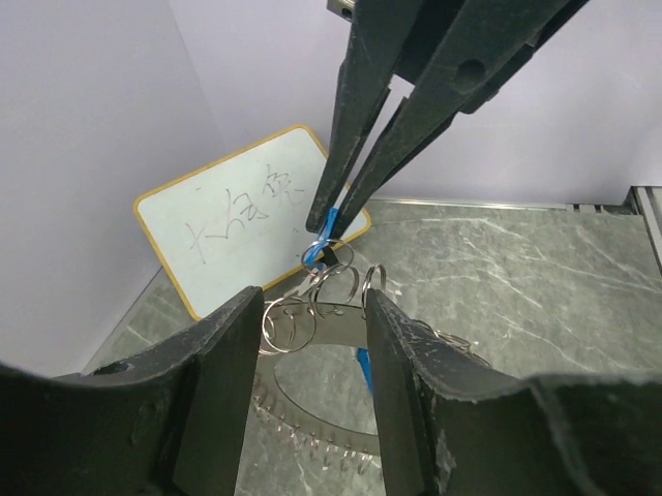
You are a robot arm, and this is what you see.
Query: depth from camera for point (462, 17)
[inches] Reply in plain English.
Result: That's 4.1 in.
Query: depth from camera for point (298, 60)
[inches] Reply in plain English.
Result: That's 25.3 in.
Query: depth from camera for point (522, 182)
[inches] Reply in plain English.
Result: That's 26.4 in.
Query: depth from camera for point (56, 303)
[inches] Reply in plain English.
Result: That's 21.2 in.
